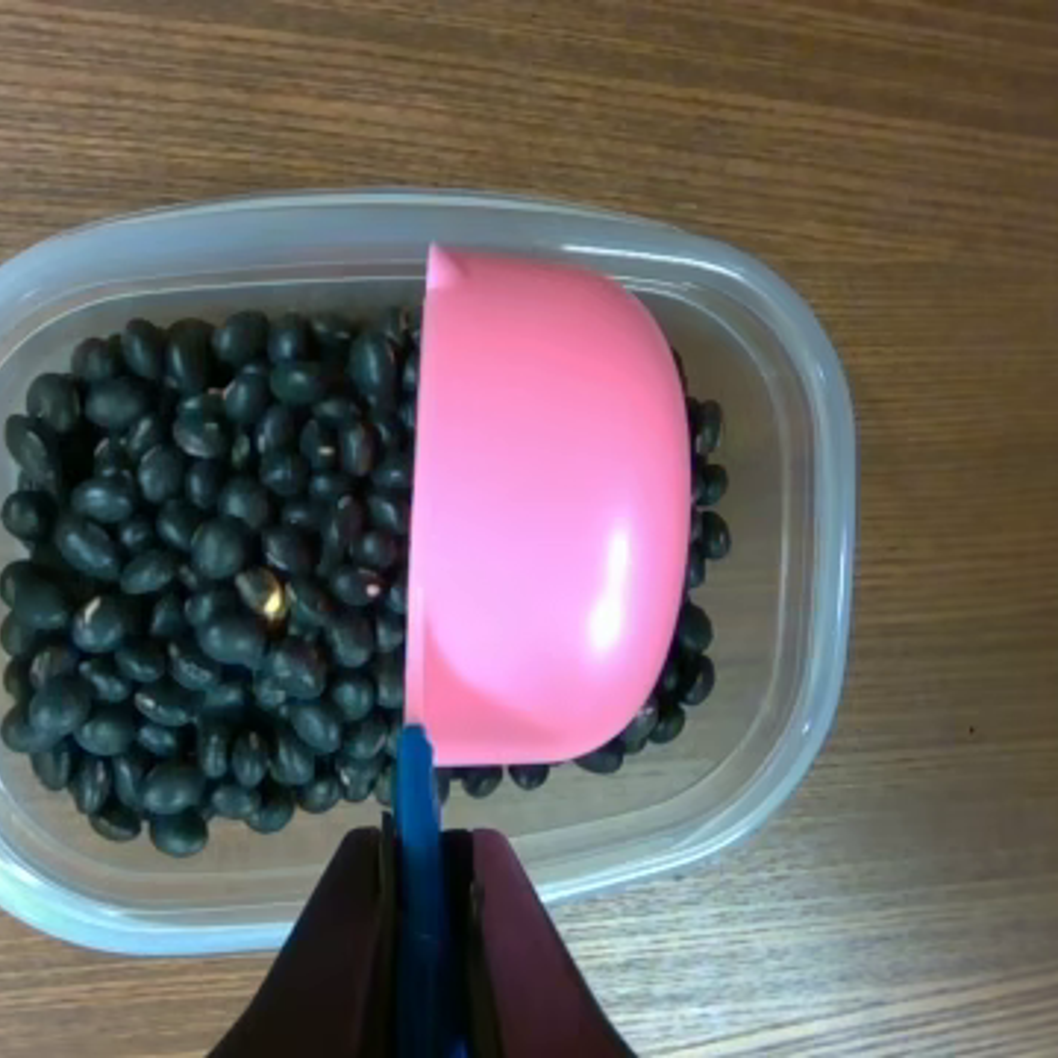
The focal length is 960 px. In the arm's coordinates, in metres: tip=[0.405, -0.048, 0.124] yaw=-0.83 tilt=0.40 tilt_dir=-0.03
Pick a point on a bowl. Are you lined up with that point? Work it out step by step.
Bowl: at (277, 251)
Going straight down, the gripper lands at: (311, 676)
Error right in the picture: about -0.005 m
Error up in the picture: about 0.068 m
Picture right, in the arm's axes = (cos(yaw), sin(yaw)) = (cos(-0.83), sin(-0.83)) = (0.675, -0.738)
Picture up, in the arm's axes = (-sin(yaw), cos(yaw)) = (0.738, 0.675)
Move = error right * picture right + error up * picture up = -0.005 * (0.675, -0.738) + 0.068 * (0.738, 0.675) = (0.047, 0.050) m
Target = tip + move = (0.405, -0.048) + (0.047, 0.050) = (0.452, 0.002) m
Distance to move = sqrt(0.047^2 + 0.050^2) = 0.069 m
Lined up (within 0.02 m)? 0.069 >= 0.02, so no
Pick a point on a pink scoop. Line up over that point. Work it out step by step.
Pink scoop: at (551, 501)
Going straight down, the gripper lands at: (311, 676)
Error right in the picture: about 0.021 m
Error up in the picture: about 0.035 m
Picture right, in the arm's axes = (cos(yaw), sin(yaw)) = (cos(-0.83), sin(-0.83)) = (0.675, -0.738)
Picture up, in the arm's axes = (-sin(yaw), cos(yaw)) = (0.738, 0.675)
Move = error right * picture right + error up * picture up = 0.021 * (0.675, -0.738) + 0.035 * (0.738, 0.675) = (0.040, 0.008) m
Target = tip + move = (0.405, -0.048) + (0.040, 0.008) = (0.445, -0.040) m
Distance to move = sqrt(0.040^2 + 0.008^2) = 0.041 m
Lined up to begin with (within 0.02 m)? 0.041 >= 0.02, so no
